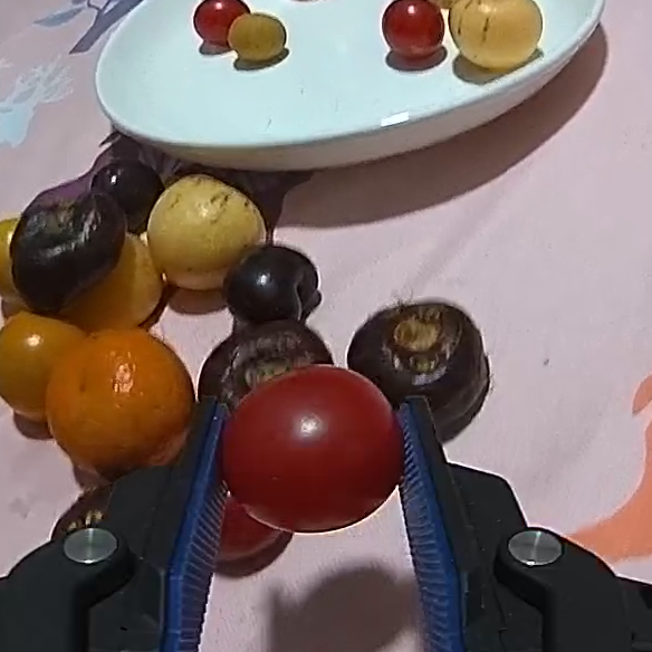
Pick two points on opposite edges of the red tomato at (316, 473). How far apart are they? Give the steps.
Physical size ≈ 2.8 cm
Edges: (289, 372), (332, 529)
Apparent size = sqrt((332 - 289)^2 + (529 - 372)^2) = 163 px
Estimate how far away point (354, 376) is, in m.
0.117
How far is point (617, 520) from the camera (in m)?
0.152
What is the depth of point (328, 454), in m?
0.105
